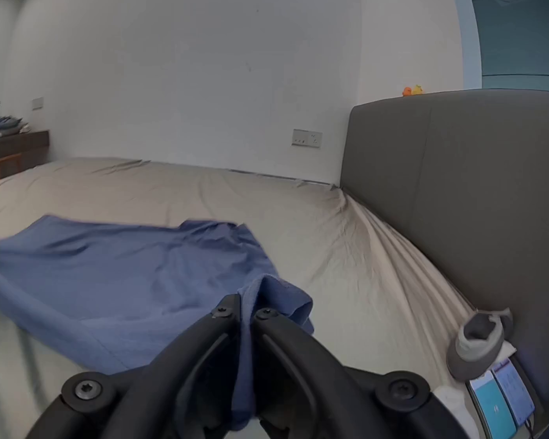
From where the camera is, is pixel (164, 189) the more distant one compared to pixel (416, 106)?
Answer:
Yes.
Has pixel (353, 298) got more than 90 cm of space between it and the camera?
Answer:
No.
Which has the larger distance to the camera, pixel (415, 55) or pixel (89, 356)?
Answer:
Pixel (415, 55).
